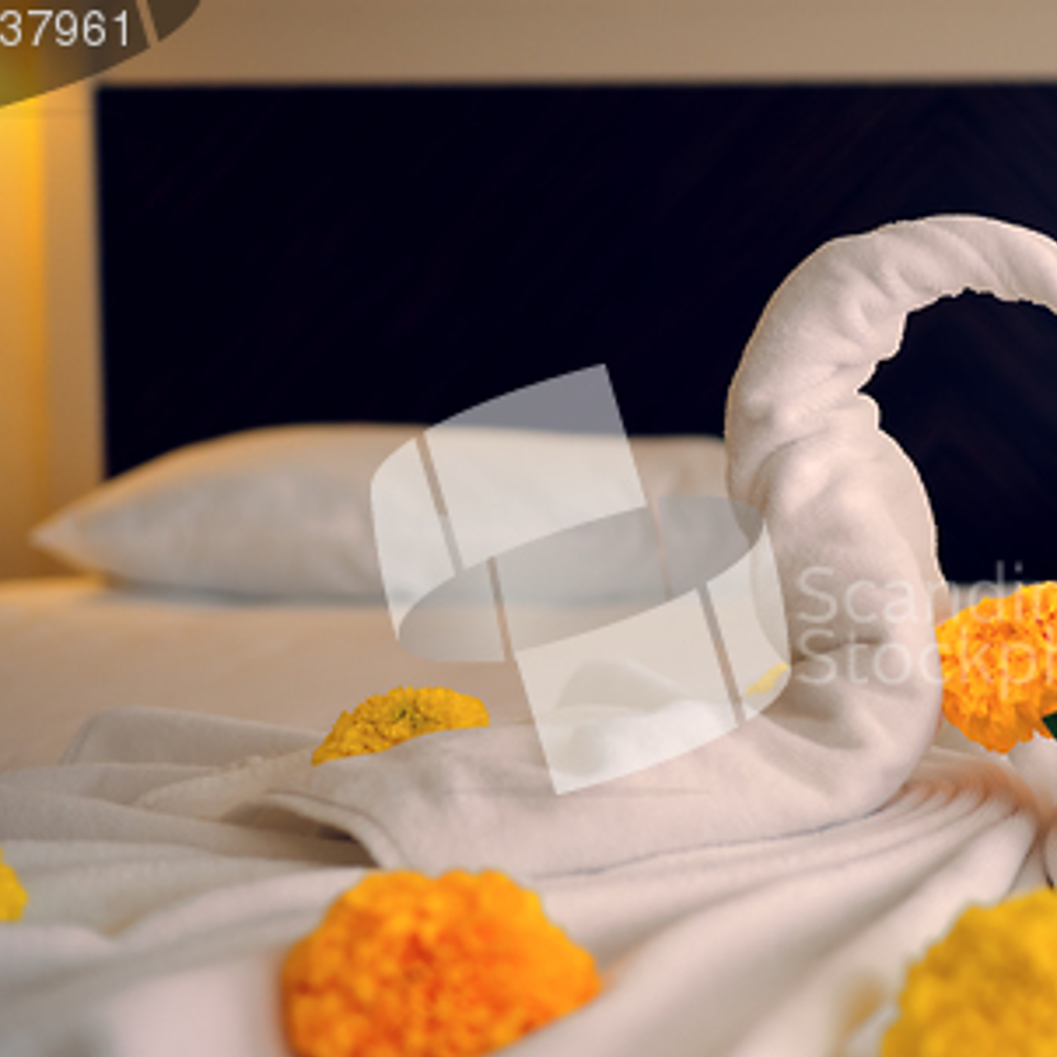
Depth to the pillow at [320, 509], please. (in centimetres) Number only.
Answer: 163.6
